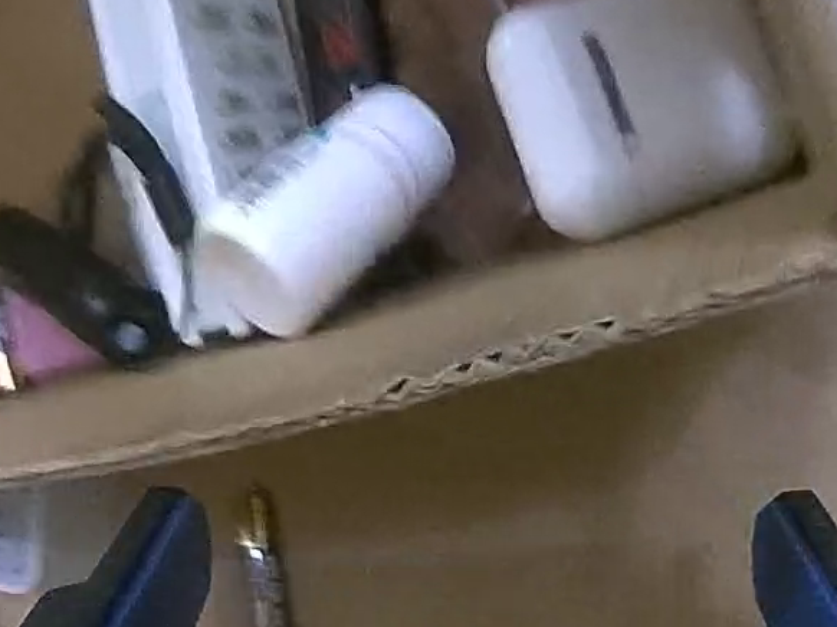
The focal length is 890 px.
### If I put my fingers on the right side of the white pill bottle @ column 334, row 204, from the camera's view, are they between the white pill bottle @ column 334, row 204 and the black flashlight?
no

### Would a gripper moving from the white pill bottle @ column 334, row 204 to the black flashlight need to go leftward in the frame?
yes

